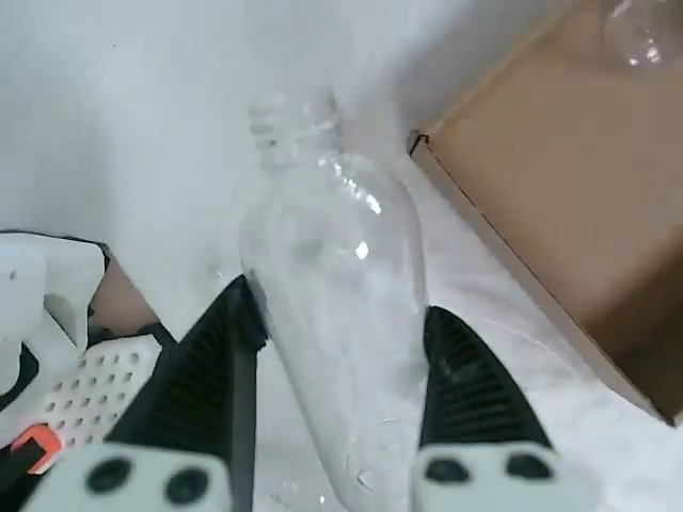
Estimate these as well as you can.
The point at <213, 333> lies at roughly 11cm from the camera.
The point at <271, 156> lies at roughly 25cm from the camera.
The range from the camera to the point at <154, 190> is 25cm.
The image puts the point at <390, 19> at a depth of 25cm.
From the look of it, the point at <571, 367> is 26cm from the camera.
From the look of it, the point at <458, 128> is 25cm from the camera.
